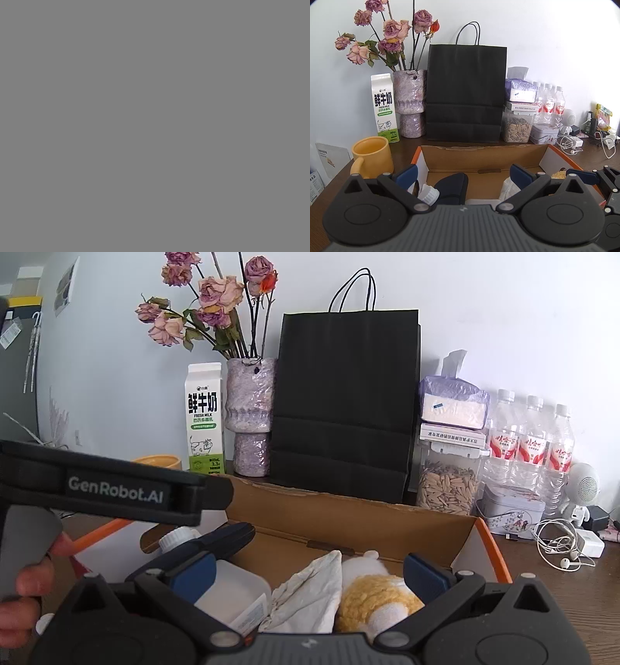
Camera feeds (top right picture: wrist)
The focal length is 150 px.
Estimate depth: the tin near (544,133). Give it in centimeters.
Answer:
It's roughly 47.4cm from the lens.
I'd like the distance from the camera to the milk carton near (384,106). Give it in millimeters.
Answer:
Its depth is about 408mm.
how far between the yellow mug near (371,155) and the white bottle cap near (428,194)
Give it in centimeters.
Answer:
Just about 14.9cm.
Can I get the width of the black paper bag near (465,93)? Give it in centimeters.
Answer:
About 25.5cm across.
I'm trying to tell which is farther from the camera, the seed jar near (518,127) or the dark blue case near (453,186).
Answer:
The seed jar is farther.
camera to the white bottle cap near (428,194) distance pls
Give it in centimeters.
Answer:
Maybe 20.5cm.
